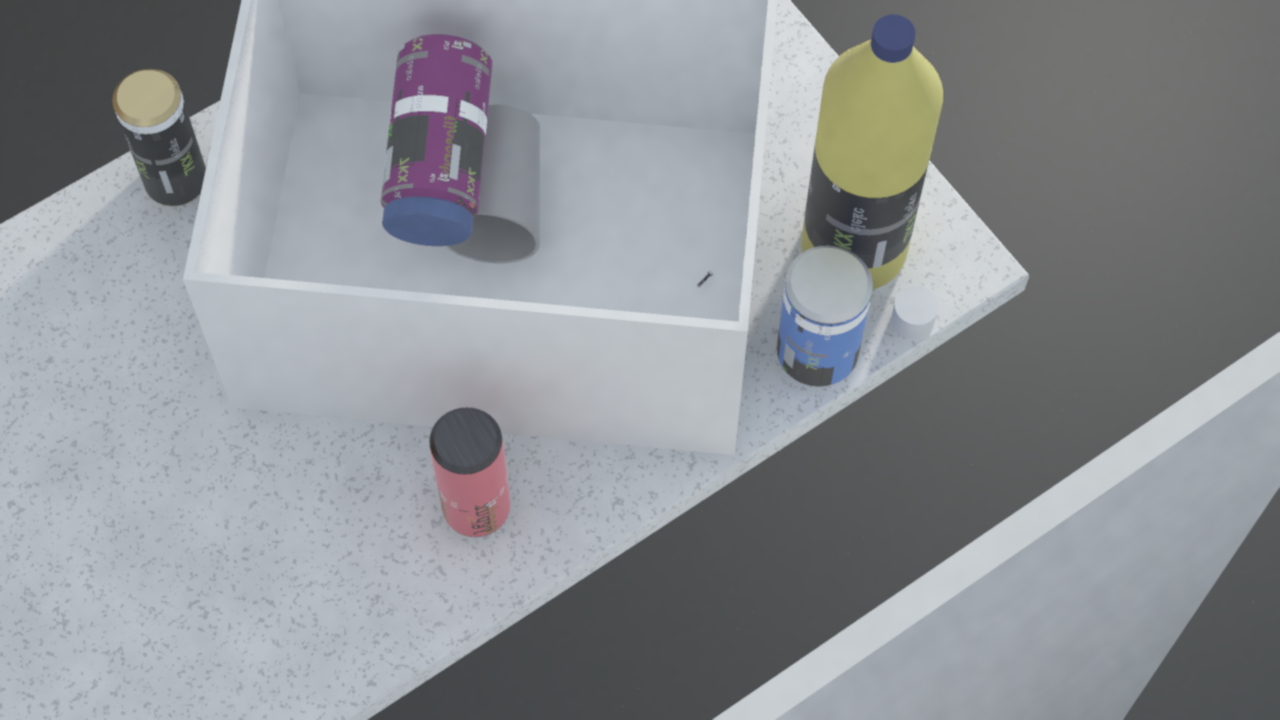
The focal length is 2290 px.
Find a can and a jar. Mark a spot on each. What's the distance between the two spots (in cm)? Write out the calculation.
Can: at (470, 471), depth ~ 164.8 cm
Jar: at (436, 140), depth ~ 174.2 cm
Difference in the image plane ~ 25.0 cm
Depth difference = 174.2 - 164.8 = 9.4 cm
Straight-line distance = sqrt(difference in the image plane**2 + depth difference**2) = sqrt(25.0**2 + 9.4**2) = 26.7 cm
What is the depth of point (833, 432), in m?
2.597
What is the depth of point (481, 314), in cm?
161.7
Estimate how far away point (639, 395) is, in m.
1.714
